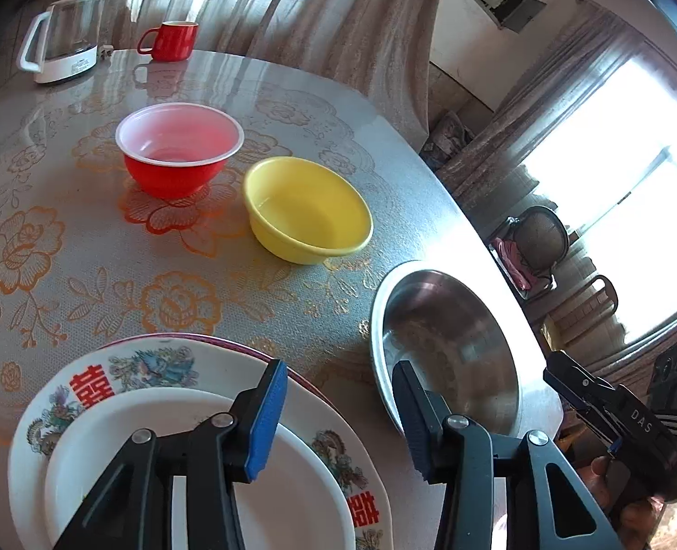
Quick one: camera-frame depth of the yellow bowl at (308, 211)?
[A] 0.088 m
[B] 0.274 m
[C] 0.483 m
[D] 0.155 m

B

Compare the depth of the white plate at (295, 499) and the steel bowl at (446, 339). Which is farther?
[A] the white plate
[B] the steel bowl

B

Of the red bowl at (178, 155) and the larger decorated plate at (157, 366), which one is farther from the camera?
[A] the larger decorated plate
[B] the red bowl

B

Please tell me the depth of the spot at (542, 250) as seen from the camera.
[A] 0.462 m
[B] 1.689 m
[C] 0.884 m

B

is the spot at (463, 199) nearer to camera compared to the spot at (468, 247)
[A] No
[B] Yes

A

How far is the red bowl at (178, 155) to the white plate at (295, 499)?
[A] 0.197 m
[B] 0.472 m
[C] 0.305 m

C

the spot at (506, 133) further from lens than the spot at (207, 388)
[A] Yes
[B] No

A

